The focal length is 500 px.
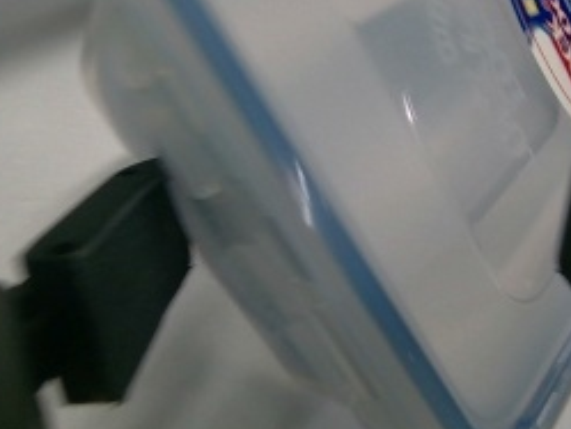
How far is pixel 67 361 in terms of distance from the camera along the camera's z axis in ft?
0.26

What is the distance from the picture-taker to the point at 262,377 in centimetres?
14.3

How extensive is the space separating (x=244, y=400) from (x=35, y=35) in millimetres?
133

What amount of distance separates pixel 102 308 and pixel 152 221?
2.0 cm

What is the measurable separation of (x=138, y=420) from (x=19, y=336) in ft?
0.24

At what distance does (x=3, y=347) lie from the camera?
0.213 ft

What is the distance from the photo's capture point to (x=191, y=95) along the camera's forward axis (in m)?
0.09

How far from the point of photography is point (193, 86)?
0.276 ft

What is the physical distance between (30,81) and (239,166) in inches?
4.29

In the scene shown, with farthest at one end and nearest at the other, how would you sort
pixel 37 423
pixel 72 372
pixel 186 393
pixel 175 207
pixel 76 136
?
pixel 76 136 → pixel 186 393 → pixel 175 207 → pixel 72 372 → pixel 37 423

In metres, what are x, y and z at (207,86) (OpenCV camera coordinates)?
(-0.013, -0.021, 0.083)

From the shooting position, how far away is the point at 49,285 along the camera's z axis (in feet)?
0.25

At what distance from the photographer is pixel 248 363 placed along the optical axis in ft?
0.47

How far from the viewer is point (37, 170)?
5.96 inches

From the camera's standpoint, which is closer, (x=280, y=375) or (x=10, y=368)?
(x=10, y=368)

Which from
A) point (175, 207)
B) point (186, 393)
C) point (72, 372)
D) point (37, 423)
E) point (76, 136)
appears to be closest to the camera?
point (37, 423)

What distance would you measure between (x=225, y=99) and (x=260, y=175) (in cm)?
1.4

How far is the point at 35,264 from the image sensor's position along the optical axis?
7.4cm

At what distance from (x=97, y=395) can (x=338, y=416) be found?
0.269 ft

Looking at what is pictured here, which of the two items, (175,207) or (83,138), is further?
(83,138)

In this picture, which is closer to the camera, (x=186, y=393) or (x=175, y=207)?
(x=175, y=207)

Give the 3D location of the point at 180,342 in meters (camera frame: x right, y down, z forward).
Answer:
(-0.028, 0.035, 0.141)

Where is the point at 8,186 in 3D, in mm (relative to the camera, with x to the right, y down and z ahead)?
(-77, -8, 147)
